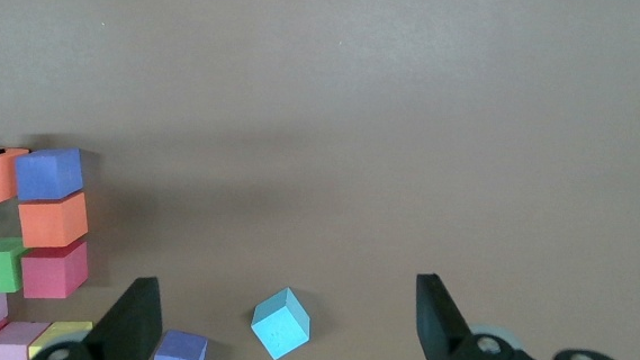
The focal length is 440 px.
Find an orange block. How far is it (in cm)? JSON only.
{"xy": [52, 224], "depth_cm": 58.8}
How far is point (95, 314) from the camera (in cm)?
67.1
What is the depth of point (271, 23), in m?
0.61
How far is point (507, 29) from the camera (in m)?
0.61
